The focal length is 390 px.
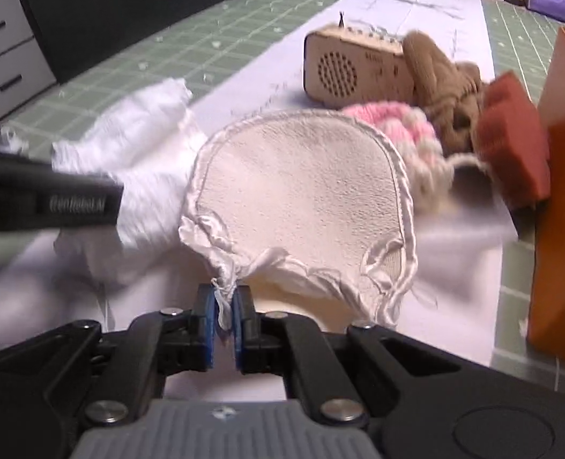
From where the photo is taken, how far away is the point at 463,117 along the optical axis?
27.8 centimetres

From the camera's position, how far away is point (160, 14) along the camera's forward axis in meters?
0.568

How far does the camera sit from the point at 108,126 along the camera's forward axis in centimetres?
21.0

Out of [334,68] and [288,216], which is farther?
[334,68]

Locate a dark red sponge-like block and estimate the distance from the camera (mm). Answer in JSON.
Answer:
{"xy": [511, 139], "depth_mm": 232}

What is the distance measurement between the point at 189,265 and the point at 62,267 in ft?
0.286

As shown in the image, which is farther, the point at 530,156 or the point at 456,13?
the point at 456,13

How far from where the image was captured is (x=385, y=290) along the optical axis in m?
0.158

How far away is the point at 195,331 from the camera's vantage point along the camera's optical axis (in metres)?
0.098

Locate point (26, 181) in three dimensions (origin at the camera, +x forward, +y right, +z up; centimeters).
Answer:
(10.9, -8.1, 1.4)

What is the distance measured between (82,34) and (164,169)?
400 mm

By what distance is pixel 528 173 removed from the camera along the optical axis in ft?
0.778

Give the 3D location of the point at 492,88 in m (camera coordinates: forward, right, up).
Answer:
(0.284, 0.177, 0.110)

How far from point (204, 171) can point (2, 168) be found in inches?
3.59

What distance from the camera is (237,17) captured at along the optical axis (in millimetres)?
597

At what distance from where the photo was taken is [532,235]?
263 millimetres

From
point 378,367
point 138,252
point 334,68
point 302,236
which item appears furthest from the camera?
point 334,68

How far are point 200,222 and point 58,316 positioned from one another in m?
0.122
